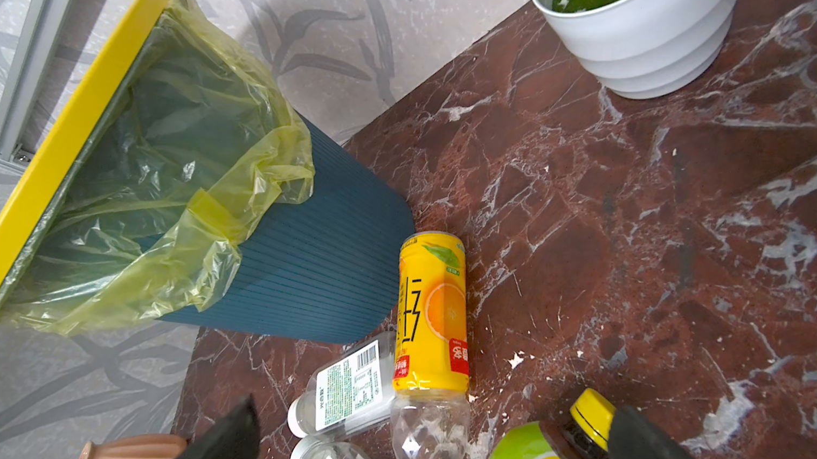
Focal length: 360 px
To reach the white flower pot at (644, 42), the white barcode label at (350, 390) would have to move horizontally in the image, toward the right.
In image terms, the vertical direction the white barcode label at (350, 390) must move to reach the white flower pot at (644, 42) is up.
